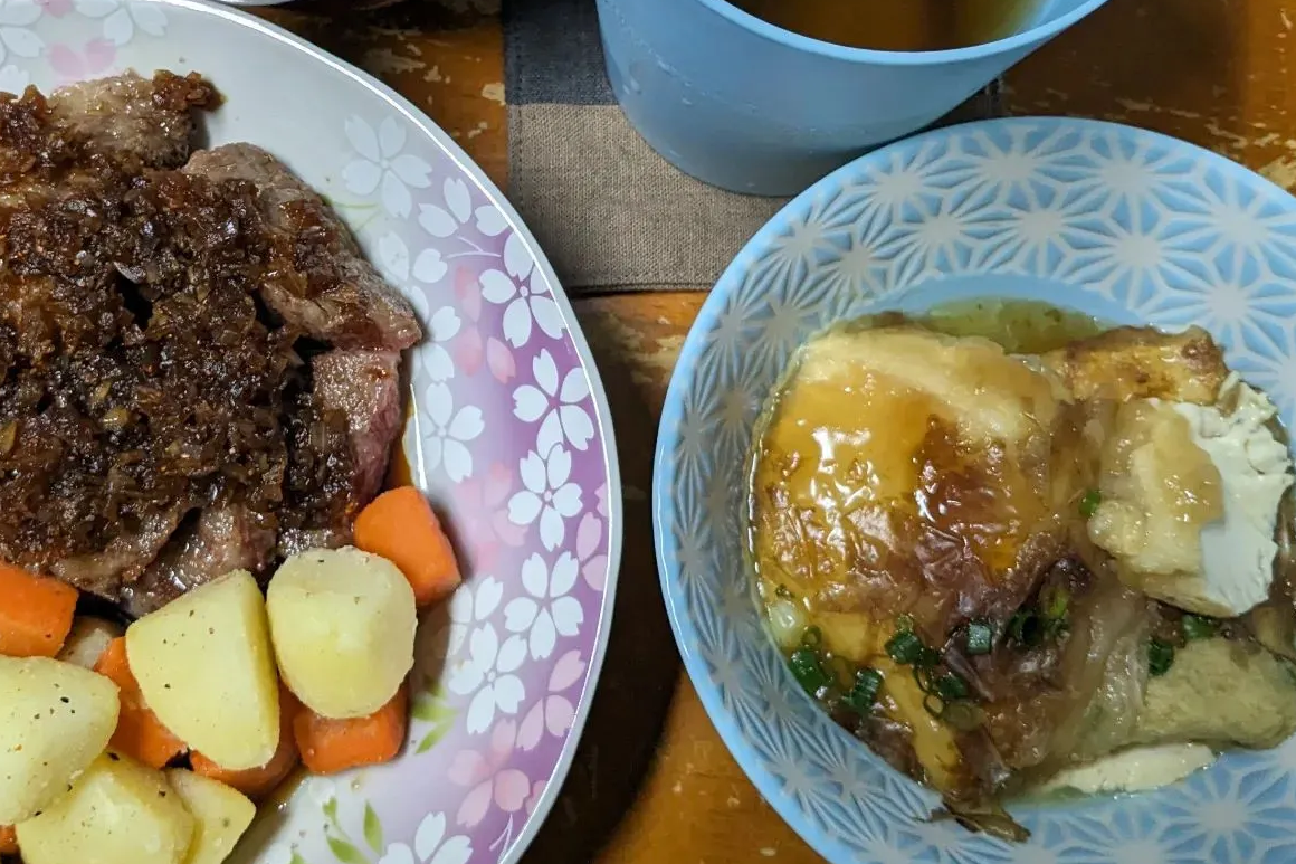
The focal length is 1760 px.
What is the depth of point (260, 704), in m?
0.325
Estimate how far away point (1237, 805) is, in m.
0.327
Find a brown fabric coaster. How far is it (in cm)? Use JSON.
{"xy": [592, 138], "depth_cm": 36.5}
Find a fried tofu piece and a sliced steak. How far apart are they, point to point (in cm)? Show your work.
Fried tofu piece: pixel (1141, 367), depth ≈ 33.9 cm
Sliced steak: pixel (330, 262), depth ≈ 35.1 cm
Offset in the image plane ≈ 15.9 cm
Depth offset = 35.1 - 33.9 = 1.2 cm
Distance = sqrt(offset in the image plane^2 + depth offset^2) = sqrt(15.9^2 + 1.2^2) = 15.9 cm
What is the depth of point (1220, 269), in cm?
33.5
